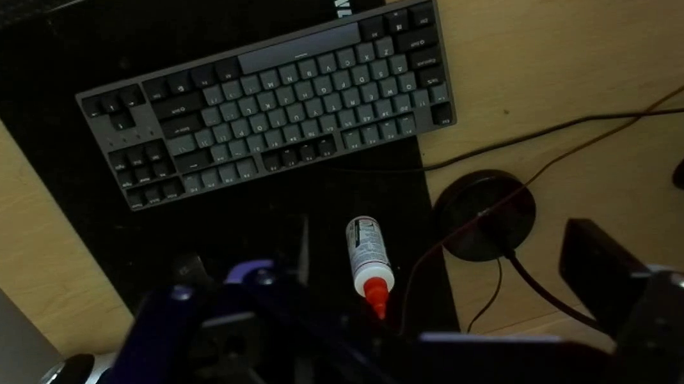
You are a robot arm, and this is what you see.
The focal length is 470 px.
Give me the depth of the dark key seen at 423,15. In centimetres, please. 43.7 centimetres
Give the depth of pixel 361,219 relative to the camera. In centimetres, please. 56.6 centimetres
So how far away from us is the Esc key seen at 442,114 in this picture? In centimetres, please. 47.9 centimetres
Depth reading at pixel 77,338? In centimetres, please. 64.1 centimetres
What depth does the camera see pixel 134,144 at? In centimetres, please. 48.5 centimetres
